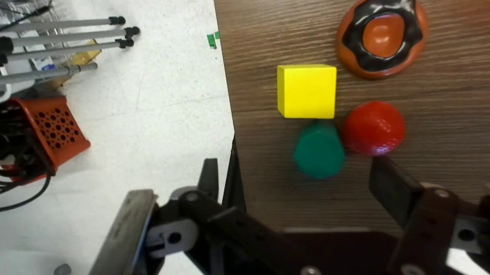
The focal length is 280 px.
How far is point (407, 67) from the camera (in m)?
0.220
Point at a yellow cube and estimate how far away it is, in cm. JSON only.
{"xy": [307, 81], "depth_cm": 21.7}
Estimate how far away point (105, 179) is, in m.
1.250
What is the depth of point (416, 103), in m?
0.226
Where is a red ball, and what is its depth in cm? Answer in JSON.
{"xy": [373, 133], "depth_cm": 20.9}
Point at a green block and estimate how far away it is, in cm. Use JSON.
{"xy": [319, 151], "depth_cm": 21.9}
